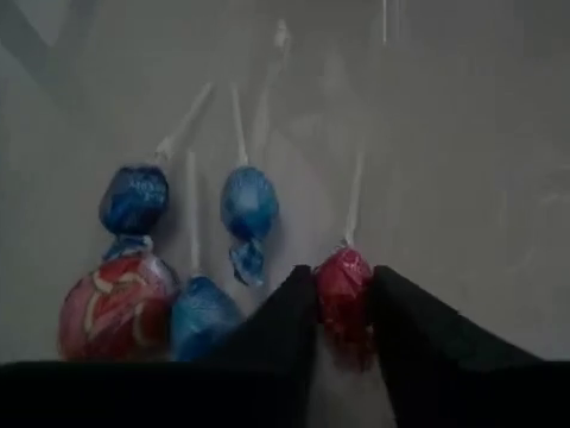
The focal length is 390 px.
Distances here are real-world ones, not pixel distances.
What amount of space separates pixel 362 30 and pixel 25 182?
6.48 inches

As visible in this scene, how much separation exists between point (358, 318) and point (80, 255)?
0.099 metres

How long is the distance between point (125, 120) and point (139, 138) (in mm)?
14

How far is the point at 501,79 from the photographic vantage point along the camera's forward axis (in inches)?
6.42

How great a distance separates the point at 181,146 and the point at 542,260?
0.139m

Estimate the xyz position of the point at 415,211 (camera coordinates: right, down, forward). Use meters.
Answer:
(0.046, -0.001, 0.134)

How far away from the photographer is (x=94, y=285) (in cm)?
10.9

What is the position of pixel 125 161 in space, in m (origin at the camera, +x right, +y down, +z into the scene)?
(-0.064, -0.021, 0.159)

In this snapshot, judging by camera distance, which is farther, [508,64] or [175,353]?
[508,64]

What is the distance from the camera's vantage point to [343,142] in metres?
0.153

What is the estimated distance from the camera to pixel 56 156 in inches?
6.49

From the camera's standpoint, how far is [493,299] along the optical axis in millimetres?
116

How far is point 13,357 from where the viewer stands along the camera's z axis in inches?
4.84

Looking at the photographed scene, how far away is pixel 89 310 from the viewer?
0.347 ft

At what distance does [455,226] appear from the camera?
130 millimetres

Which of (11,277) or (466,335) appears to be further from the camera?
(11,277)

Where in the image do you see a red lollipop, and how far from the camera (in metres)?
(342, 283), 0.104 metres
